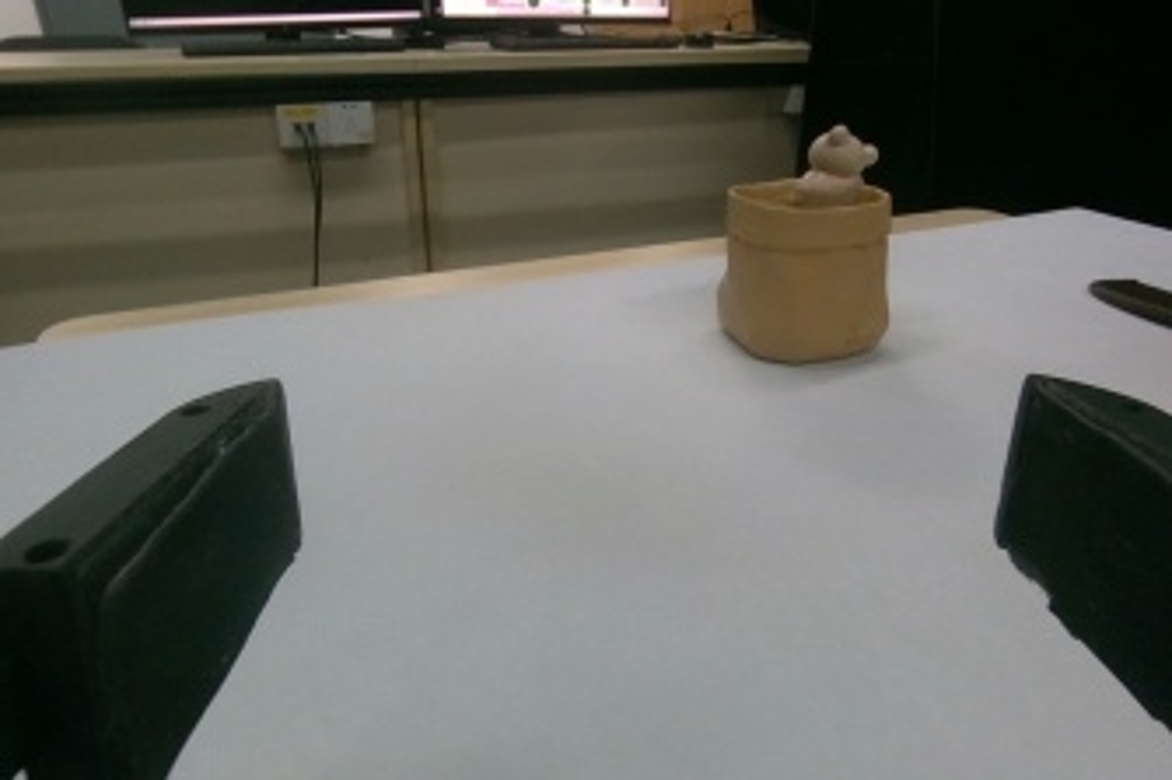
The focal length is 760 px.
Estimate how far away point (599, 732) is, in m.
0.186
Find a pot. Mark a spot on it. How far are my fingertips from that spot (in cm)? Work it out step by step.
Where the fingertips would meet: at (635, 411), depth ~ 11.4 cm
Pot: at (802, 267), depth ~ 35.4 cm
Ahead = object depth - fingertip depth = 35.4 - 11.4 = 24.0 cm
Right of the fingertips ~ 9.8 cm
Down from the fingertips ~ -5.1 cm
Total distance = sqrt(ahead**2 + right**2 + down**2) = sqrt(24.0**2 + 9.8**2 + (-5.1)**2) = 26.4 cm
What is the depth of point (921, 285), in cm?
47.7
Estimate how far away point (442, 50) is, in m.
1.486
